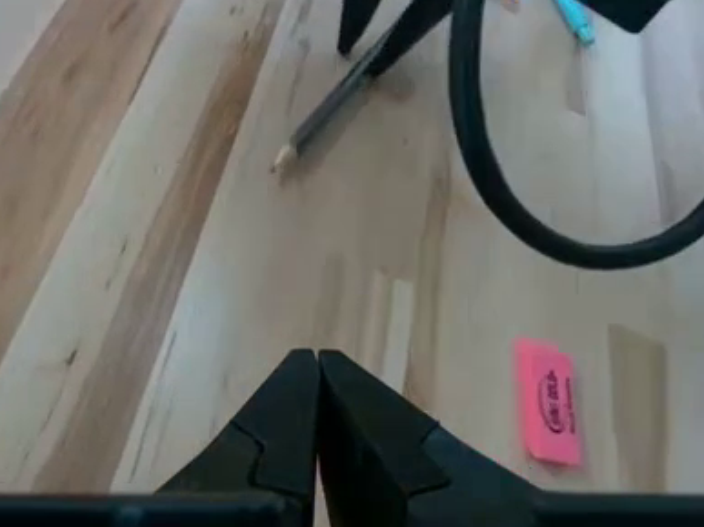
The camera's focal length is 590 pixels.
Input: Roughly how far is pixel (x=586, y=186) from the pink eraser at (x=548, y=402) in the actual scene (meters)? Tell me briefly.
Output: Around 0.13 metres.
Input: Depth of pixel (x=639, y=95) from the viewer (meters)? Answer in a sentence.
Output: The depth is 0.37 metres.
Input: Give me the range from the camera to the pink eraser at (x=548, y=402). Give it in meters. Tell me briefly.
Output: 0.24 metres or so.
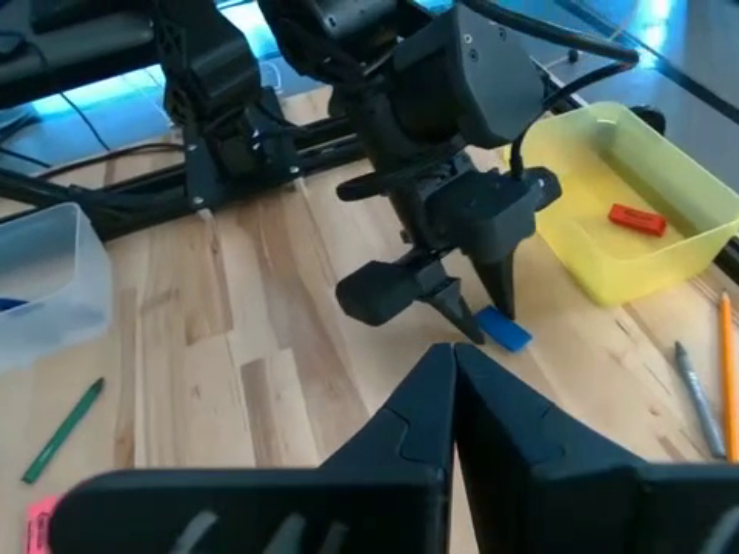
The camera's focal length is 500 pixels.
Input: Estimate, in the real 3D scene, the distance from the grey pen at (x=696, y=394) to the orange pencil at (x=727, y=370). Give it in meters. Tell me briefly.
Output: About 0.03 metres, straight-line.
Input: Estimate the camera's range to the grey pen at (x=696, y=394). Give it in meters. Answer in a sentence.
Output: The depth is 0.34 metres.
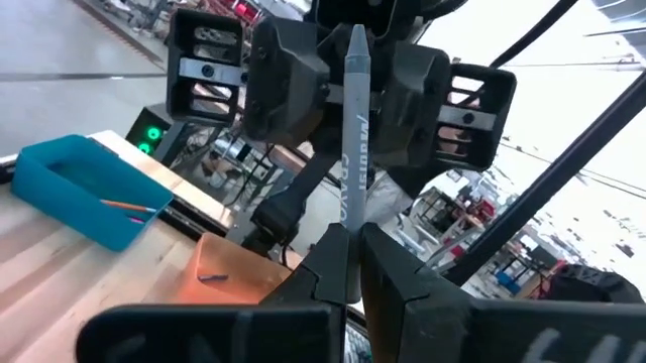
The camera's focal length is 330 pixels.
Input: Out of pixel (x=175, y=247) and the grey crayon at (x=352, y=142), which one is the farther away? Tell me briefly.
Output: pixel (x=175, y=247)
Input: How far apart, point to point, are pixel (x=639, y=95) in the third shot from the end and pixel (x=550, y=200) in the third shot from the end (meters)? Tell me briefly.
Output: Best guess: 0.13 metres.
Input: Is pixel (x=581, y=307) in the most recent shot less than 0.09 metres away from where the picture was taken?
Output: yes
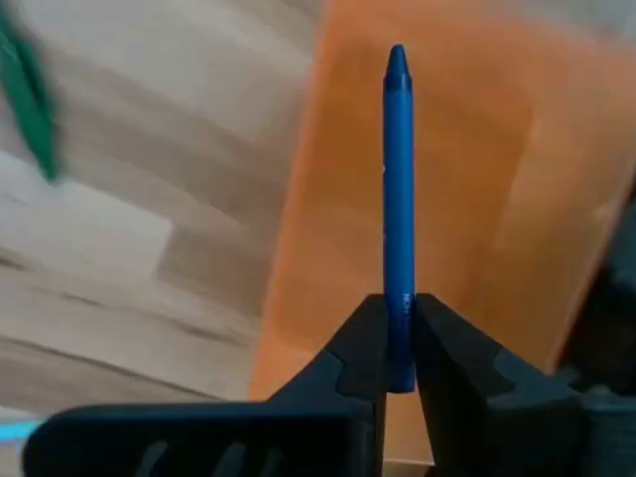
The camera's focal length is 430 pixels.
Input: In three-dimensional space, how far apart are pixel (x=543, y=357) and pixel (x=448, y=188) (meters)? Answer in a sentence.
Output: It's about 0.12 metres.
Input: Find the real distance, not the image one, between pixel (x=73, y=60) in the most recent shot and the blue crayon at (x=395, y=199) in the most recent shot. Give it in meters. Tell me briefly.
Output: approx 0.17 metres
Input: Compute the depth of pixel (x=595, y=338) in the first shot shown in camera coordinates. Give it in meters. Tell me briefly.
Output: Close to 0.27 metres.
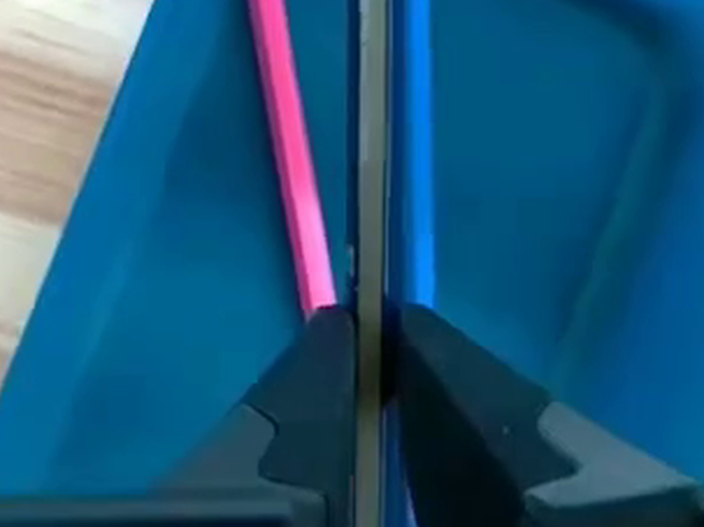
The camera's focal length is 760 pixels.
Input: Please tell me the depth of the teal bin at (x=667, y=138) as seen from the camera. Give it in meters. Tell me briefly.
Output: 0.19 metres or so.
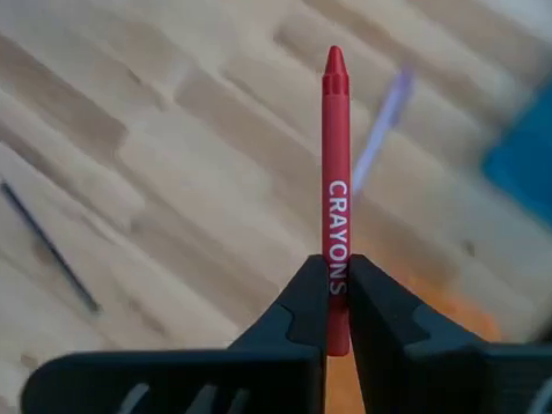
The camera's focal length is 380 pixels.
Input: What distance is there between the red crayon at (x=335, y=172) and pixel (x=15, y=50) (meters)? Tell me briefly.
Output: Close to 0.41 metres.
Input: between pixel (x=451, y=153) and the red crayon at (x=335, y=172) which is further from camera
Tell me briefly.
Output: Pixel (x=451, y=153), I'd say.
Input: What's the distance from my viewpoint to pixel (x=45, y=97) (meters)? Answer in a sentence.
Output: The depth is 0.37 metres.
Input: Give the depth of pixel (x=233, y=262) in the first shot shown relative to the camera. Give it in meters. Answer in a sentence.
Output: I'd estimate 0.21 metres.
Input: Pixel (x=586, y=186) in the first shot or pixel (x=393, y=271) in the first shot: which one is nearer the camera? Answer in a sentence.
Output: The closer one is pixel (x=393, y=271) in the first shot.
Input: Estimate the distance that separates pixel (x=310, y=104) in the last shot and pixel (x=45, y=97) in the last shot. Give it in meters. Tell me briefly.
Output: Close to 0.25 metres.
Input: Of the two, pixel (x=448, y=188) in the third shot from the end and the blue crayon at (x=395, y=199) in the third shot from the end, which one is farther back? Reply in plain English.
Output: Pixel (x=448, y=188) in the third shot from the end, I'd say.
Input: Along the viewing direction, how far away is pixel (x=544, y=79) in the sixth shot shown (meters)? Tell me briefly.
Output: Looks like 0.28 metres.
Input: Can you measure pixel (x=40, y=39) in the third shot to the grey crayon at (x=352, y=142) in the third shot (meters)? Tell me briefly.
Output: Approximately 3.95 metres.
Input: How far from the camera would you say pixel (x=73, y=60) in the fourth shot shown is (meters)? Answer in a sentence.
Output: That's 0.19 metres.
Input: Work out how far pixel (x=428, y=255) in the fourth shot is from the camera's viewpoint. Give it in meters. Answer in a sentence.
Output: Its depth is about 0.23 metres.
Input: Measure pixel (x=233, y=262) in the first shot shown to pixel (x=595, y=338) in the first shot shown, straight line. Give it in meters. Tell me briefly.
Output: Best guess: 0.16 metres.
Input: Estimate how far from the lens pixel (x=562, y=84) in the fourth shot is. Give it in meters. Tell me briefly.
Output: About 0.20 metres from the camera.
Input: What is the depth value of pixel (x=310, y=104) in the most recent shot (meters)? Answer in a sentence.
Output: It's 0.32 metres away.
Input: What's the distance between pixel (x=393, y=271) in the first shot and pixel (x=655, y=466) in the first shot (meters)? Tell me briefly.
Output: Around 0.13 metres, point to point.
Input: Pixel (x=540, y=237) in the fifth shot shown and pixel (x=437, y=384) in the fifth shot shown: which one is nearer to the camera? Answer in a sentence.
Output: The nearer one is pixel (x=437, y=384) in the fifth shot shown.
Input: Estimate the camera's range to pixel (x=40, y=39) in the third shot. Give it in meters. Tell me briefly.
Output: Maybe 2.86 metres.
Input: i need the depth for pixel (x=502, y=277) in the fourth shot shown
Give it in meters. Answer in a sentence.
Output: It's about 0.23 metres away.
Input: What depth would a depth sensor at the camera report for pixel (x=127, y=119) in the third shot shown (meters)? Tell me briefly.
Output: 2.74 metres or so.
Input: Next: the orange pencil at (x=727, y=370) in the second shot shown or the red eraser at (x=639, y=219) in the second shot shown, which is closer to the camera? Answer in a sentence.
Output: It's the orange pencil.
